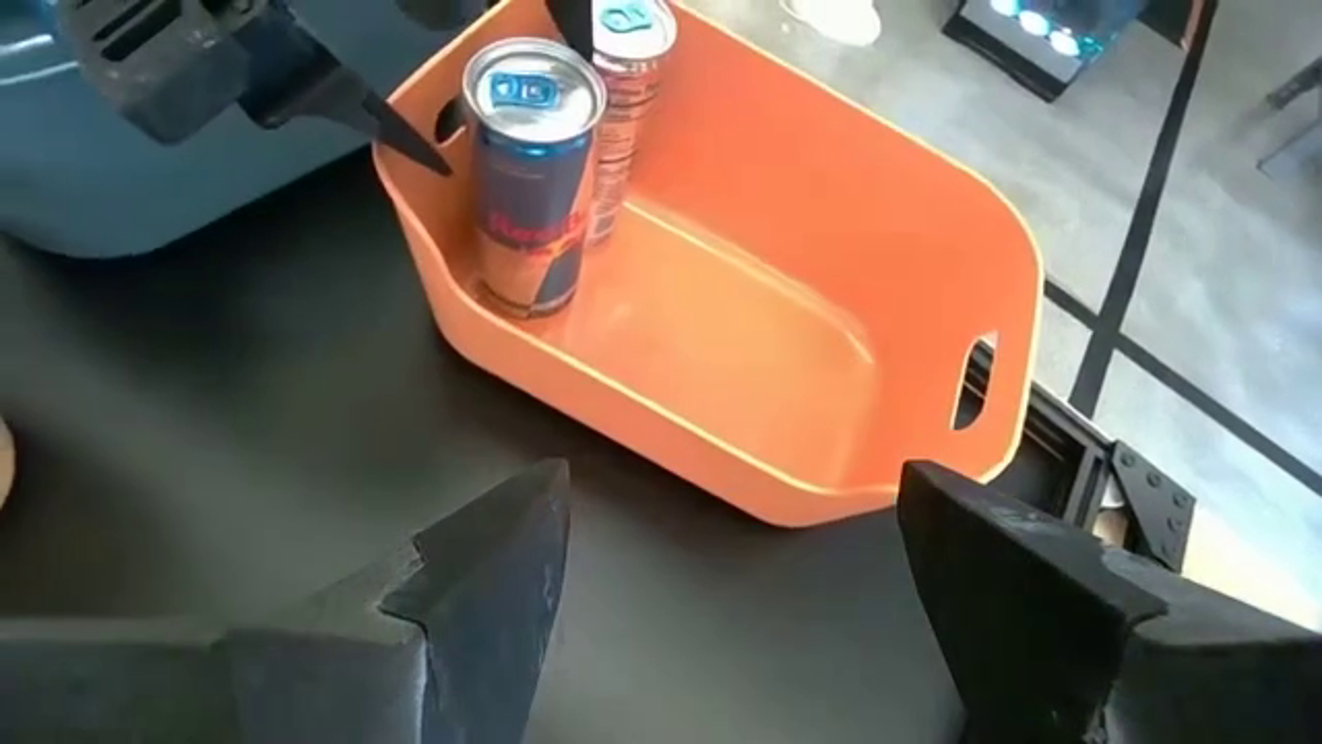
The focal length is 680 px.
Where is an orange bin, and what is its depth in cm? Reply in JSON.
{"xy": [827, 373], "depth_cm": 40.3}
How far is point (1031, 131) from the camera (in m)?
2.190
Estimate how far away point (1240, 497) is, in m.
1.683
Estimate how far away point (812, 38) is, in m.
2.074
